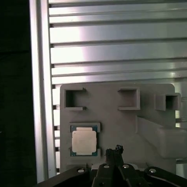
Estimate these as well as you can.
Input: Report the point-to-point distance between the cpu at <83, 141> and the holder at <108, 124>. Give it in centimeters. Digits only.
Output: 5.3
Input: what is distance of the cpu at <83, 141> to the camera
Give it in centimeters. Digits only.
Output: 27.3
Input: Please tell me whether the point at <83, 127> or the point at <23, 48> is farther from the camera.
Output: point at <23, 48>
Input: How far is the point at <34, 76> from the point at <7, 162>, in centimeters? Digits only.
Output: 111.8
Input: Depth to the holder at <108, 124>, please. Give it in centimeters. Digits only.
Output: 28.8
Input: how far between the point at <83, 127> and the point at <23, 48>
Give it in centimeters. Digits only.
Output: 108.8
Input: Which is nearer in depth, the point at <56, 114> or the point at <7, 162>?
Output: point at <56, 114>
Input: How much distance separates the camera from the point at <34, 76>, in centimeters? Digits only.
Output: 30.3
